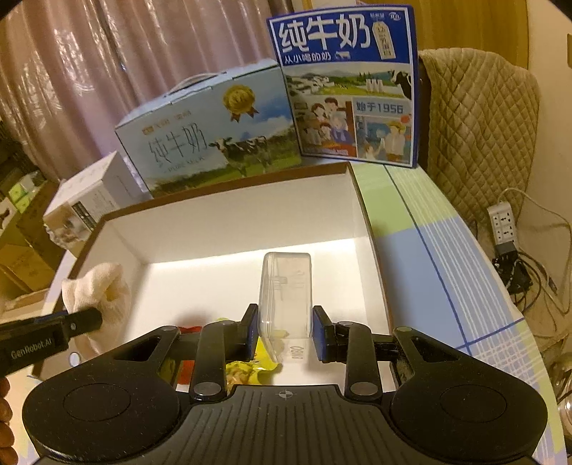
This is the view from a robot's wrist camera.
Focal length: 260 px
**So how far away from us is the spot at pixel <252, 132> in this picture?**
about 39.5 cm

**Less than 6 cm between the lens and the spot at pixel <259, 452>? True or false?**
true

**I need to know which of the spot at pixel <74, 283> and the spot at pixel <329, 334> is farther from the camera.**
the spot at pixel <74, 283>

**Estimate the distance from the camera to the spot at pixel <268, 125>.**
about 39.1 cm

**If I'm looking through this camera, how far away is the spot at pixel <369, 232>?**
about 19.8 cm

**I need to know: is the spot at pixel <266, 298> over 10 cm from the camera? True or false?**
true

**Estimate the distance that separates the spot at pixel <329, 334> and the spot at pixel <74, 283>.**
about 23.3 cm

